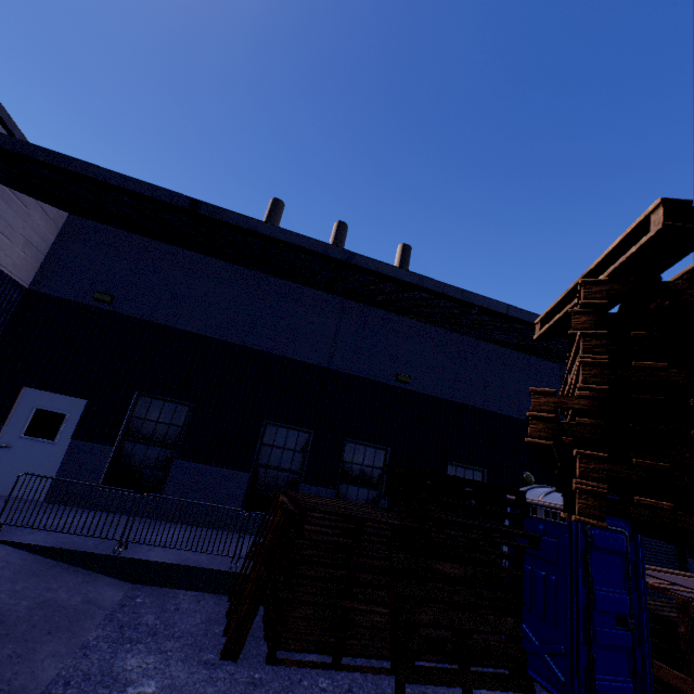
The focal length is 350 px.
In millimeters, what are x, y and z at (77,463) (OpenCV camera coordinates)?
(-6728, 2911, 8664)

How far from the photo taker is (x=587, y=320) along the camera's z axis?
264 cm

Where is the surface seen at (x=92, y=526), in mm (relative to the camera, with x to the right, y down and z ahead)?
(-5344, 3772, 7293)

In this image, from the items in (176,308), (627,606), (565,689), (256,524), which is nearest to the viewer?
(565,689)

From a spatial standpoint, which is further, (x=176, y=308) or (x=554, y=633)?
(x=176, y=308)

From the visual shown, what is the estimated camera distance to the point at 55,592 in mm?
4941

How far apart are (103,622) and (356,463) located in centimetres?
695

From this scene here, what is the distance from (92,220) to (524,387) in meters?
15.2

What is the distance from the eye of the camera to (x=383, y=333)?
11.9 m

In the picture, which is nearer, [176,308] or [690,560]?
[176,308]

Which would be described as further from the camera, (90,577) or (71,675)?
(90,577)

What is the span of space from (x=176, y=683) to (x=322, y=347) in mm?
8301

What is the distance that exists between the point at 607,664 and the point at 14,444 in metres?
12.7

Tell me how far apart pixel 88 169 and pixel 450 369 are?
1088 centimetres

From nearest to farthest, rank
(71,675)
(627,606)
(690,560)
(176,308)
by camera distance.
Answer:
(71,675) → (627,606) → (176,308) → (690,560)

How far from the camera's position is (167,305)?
10.2 meters

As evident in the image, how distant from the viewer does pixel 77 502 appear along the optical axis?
8.46 metres

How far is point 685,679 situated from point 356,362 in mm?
8935

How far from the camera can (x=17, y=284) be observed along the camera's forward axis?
902cm

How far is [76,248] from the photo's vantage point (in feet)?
32.8

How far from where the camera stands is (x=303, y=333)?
11133 millimetres

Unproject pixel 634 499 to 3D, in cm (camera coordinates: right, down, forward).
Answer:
(173, 91, 208)

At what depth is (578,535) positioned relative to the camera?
553 cm
